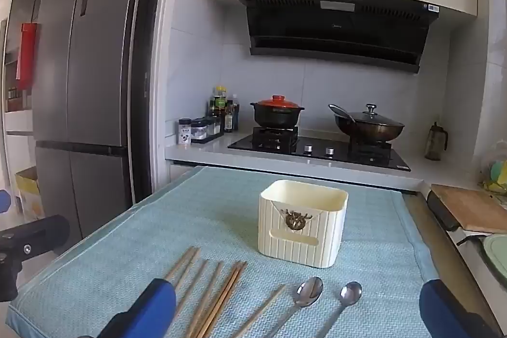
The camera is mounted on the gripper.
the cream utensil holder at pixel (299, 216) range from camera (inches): 21.2
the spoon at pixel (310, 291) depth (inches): 18.5
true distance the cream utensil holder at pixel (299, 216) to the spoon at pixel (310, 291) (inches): 5.4
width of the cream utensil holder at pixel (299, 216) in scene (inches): 6.4
